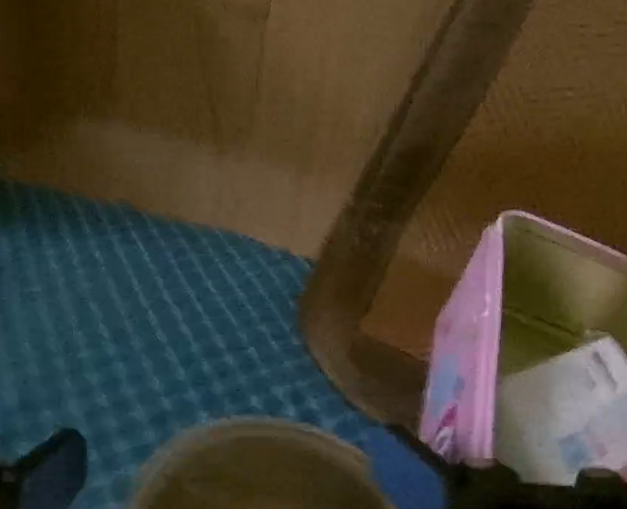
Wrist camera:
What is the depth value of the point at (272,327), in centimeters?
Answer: 23.4 centimeters
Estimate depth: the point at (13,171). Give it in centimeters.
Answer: 26.7 centimeters
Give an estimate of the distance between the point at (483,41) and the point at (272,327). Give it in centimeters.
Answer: 17.3 centimeters
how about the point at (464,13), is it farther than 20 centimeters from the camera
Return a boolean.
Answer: true
